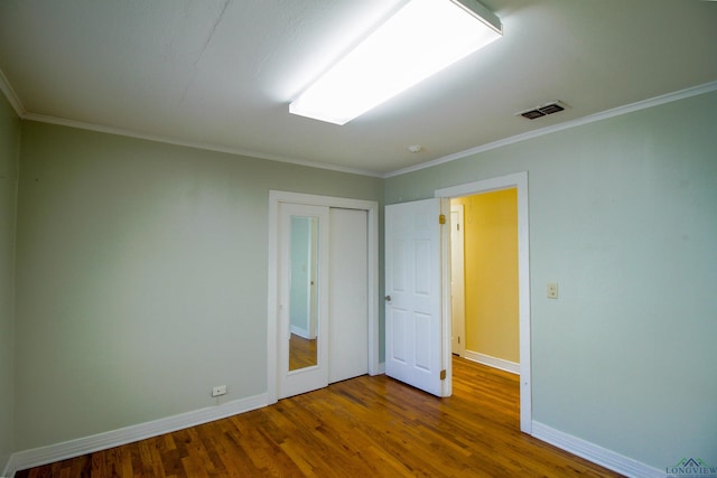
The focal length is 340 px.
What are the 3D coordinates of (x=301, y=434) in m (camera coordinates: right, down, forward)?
(-0.45, 1.56, 2.71)

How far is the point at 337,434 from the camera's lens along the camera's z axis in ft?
8.86

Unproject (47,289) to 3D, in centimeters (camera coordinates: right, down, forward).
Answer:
(-218, 35, 238)

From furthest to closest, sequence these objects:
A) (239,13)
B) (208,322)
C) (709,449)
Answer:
(208,322) → (709,449) → (239,13)

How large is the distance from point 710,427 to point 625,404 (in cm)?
39

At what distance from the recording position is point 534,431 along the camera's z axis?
8.67 ft

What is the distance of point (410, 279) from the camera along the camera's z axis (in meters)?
3.73

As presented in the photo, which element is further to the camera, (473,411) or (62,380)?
(473,411)

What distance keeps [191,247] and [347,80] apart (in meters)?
1.99

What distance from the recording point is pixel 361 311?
4.03 m

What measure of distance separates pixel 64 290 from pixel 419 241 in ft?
9.94

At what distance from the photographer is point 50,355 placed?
238cm

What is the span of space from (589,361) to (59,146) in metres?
4.07

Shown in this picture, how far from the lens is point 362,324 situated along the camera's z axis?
4.04 m

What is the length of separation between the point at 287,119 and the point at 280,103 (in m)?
0.25

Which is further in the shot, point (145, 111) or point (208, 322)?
point (208, 322)

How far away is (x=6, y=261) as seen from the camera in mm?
2135

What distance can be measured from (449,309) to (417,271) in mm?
511

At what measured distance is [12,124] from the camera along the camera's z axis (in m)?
2.18

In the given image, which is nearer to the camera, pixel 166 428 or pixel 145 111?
pixel 145 111

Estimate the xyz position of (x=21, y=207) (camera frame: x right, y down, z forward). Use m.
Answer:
(-2.29, -0.21, 2.31)

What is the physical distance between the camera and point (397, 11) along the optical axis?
4.28 feet

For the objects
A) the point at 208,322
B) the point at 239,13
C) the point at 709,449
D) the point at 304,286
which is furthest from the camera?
the point at 304,286
